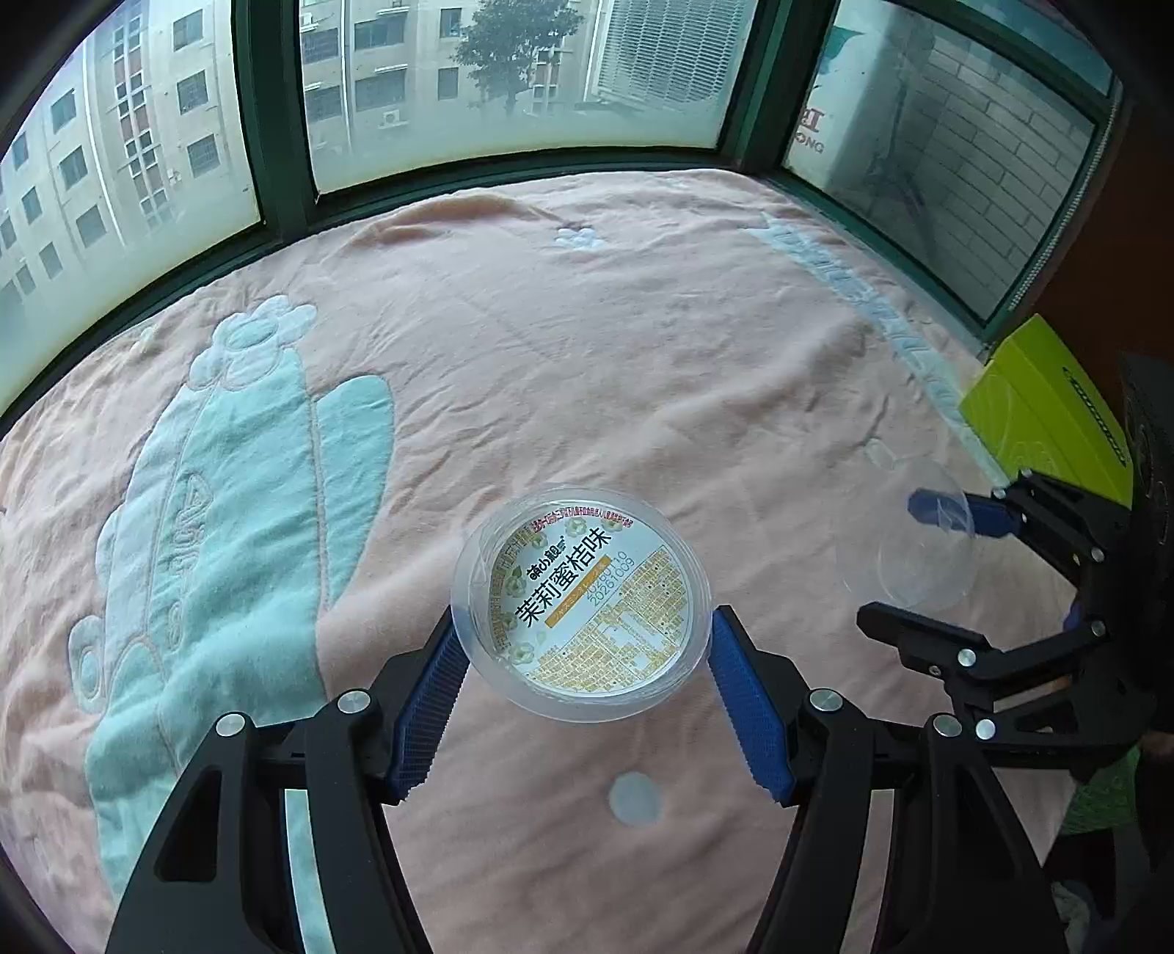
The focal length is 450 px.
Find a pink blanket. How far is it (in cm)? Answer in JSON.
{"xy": [588, 351], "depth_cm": 24.1}
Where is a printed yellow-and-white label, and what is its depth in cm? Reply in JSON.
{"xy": [588, 600], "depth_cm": 11.7}
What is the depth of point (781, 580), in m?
0.18
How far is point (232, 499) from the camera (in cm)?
16.9
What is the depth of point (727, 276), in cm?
30.9
